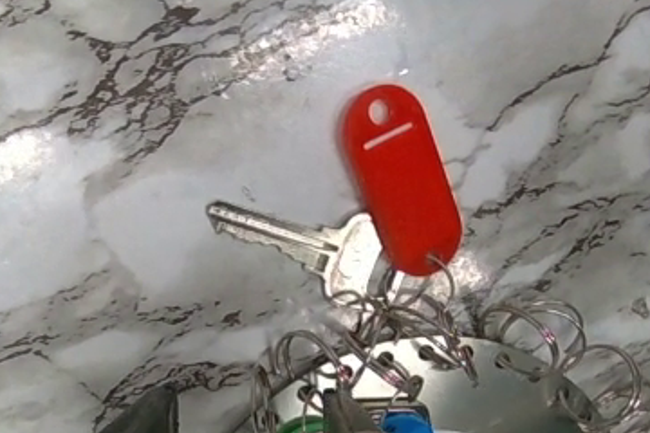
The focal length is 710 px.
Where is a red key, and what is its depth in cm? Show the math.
Location: (390, 147)
Endpoints: (368, 89), (437, 269)
Span in the image = sqrt((437 - 368)^2 + (269 - 89)^2) = 193 px
Actual span: about 4.8 cm
Depth = focal length * actual span / span in the image = 710 * 4.8 / 193 = 17.7 cm
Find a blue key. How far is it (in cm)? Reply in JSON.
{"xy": [407, 430], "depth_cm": 18.6}
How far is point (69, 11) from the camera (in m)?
0.153
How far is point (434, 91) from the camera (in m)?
0.174
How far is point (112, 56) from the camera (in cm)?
15.7
